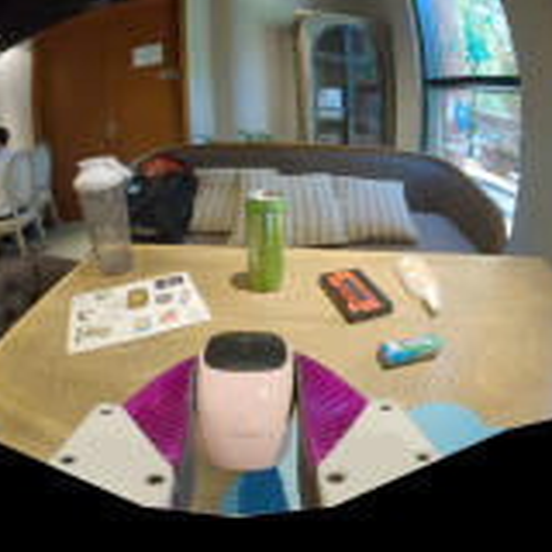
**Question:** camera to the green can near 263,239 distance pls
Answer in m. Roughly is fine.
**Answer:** 0.4

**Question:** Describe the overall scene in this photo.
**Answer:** A gripper with purple ribbed fingers is around a pale pink object with a dark top, above a wooden table. Various small items are spread over the table, including a drink can, a clear bottle with a white lid and a sheet of stickers. Behind it are a sofa with striped cushions, a cabinet, a wooden door and a bright window.

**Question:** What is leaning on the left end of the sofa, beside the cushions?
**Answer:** A dark backpack

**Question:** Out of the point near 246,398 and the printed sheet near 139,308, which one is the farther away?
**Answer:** printed sheet

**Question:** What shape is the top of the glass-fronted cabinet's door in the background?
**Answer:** The top of the cabinet's door is a rounded arch.

